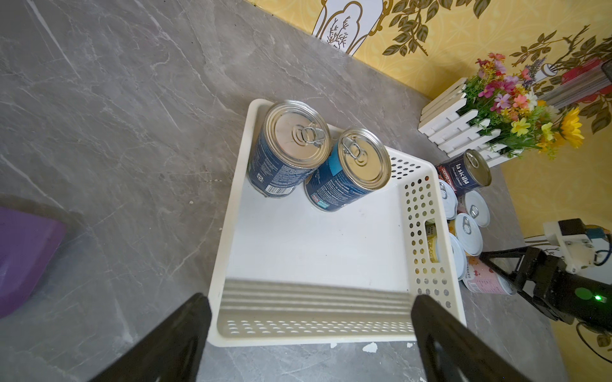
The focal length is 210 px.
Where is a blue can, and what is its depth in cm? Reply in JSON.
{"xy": [353, 173], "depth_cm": 27.0}
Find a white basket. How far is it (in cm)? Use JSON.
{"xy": [319, 277], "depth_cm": 31.9}
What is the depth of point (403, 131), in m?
0.532
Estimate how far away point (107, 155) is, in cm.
26.1
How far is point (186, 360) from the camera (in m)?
0.084
